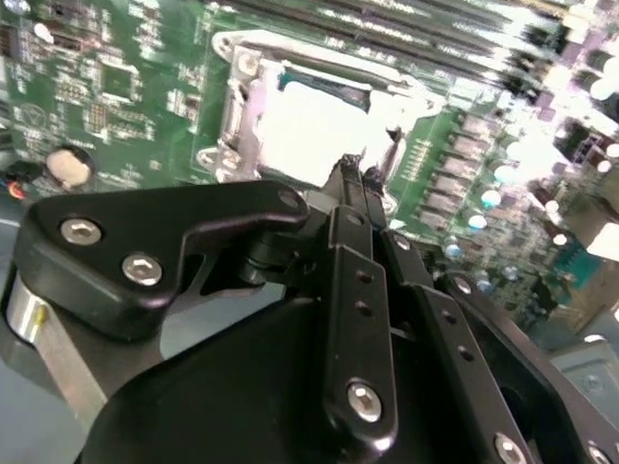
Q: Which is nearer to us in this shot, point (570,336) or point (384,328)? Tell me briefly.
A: Point (384,328) is in front.
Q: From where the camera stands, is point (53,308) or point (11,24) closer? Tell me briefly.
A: Point (53,308) is closer to the camera.
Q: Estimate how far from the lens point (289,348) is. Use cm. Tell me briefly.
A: I'd estimate 7.6 cm.
